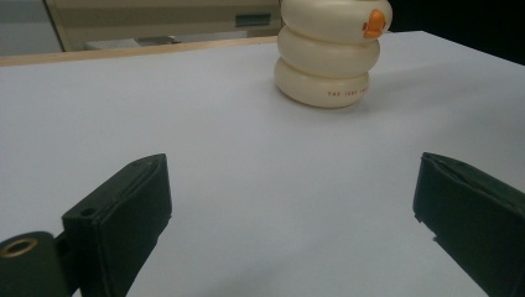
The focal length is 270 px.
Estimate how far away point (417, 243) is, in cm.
15.9
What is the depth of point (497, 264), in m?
0.064
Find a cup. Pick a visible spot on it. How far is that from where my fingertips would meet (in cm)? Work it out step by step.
Where the fingertips would meet: pixel (286, 166), depth ≈ 11.4 cm
Cup: pixel (328, 52), depth ≈ 23.8 cm
Forward = object depth - fingertip depth = 23.8 - 11.4 = 12.4 cm
Right of the fingertips ≈ 4.9 cm
Down from the fingertips ≈ -9.3 cm
Total distance = √(forward² + right² + down²) = √(12.4² + 4.9² + (-9.3)²) = 16.3 cm
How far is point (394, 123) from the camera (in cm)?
26.6
